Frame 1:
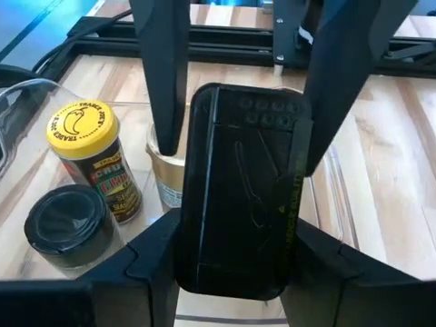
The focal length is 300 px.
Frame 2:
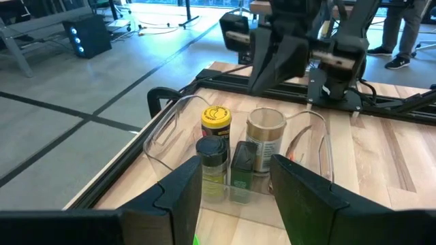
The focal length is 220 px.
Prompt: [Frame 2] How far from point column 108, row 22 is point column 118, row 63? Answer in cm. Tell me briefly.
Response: Just about 174.0 cm.

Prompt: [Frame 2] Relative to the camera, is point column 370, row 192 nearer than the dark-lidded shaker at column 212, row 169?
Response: no

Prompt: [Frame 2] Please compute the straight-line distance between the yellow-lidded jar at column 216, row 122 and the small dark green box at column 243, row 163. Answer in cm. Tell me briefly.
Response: Somewhere around 7.7 cm.

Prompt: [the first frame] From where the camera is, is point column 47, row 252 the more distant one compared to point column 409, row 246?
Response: no

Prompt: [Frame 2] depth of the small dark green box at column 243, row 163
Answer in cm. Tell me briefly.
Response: Roughly 31.0 cm.

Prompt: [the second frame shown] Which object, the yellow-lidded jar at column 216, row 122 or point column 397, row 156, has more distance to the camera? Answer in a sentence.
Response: Point column 397, row 156 is further.

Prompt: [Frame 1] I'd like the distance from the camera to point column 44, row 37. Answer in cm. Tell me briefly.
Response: Roughly 213.0 cm from the viewpoint.

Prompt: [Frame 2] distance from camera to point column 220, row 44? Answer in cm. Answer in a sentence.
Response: That's 347.9 cm.

